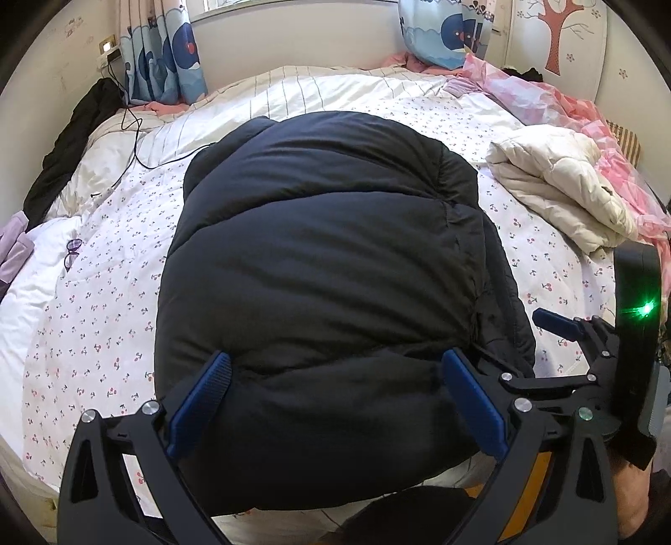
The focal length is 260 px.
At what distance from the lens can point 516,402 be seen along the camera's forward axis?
0.062 m

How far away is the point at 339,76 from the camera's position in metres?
0.642

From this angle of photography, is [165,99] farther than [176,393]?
Yes

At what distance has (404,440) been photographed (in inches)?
3.82

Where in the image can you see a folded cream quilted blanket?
(566, 189)

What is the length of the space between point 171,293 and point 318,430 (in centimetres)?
11.2

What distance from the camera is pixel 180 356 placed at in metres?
0.111

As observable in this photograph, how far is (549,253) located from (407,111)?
1.670 feet

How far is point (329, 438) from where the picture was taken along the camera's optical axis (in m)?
0.096

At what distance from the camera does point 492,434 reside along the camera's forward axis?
0.058 metres

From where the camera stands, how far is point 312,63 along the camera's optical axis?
765mm

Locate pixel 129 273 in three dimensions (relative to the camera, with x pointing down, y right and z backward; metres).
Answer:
(-0.009, -0.321, -0.301)

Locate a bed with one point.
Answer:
[105, 294]

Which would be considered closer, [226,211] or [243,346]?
[243,346]

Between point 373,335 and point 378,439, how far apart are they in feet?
0.161

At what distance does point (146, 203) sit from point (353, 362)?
0.553 meters

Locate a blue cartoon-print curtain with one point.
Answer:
(164, 55)

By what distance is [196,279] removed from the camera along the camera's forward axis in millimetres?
126

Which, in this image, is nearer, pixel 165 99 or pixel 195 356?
pixel 195 356

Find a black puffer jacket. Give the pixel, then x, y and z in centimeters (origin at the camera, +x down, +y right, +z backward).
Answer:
(327,273), at (-0.3, -0.4, -12.0)

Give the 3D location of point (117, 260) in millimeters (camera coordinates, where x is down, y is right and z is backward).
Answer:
(-33, -379, -320)
